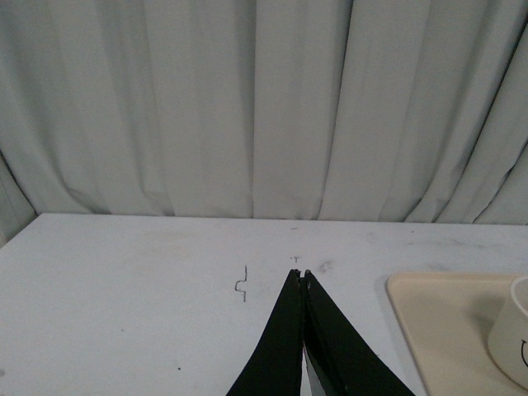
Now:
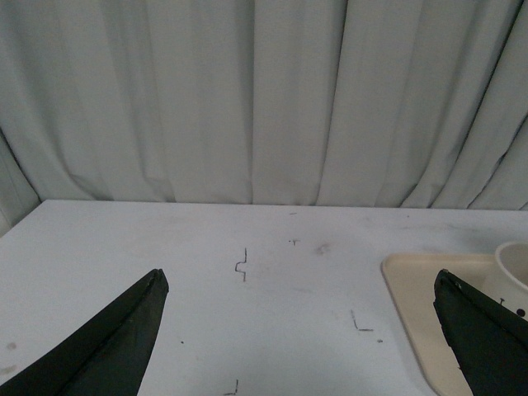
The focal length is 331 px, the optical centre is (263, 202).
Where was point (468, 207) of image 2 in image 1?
[474, 222]
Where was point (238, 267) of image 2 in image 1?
[238, 286]
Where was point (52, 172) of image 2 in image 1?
[48, 185]
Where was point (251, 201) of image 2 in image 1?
[251, 215]
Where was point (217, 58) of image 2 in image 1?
[217, 72]
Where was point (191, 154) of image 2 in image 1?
[191, 168]
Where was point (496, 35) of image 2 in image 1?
[503, 48]
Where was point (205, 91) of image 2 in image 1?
[204, 105]
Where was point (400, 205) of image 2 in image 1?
[404, 220]
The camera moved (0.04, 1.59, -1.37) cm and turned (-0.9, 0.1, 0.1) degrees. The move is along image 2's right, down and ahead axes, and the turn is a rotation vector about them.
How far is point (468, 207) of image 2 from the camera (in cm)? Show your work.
In image 1: (474, 222)
Lens distortion: small
Without the rotation = (474, 222) rotated by (0.9, -0.1, -0.1) degrees = (473, 216)
Shift in y = 216 − 207 = 9 px, too small to triangulate
Estimated depth ≈ 61.8 cm
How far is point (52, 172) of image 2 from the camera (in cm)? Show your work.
In image 1: (48, 185)
Lens distortion: small
Without the rotation = (48, 185) rotated by (0.9, -0.1, -0.1) degrees = (47, 180)
Shift in y = 180 − 172 = 8 px, too small to triangulate
Estimated depth ≈ 58.2 cm
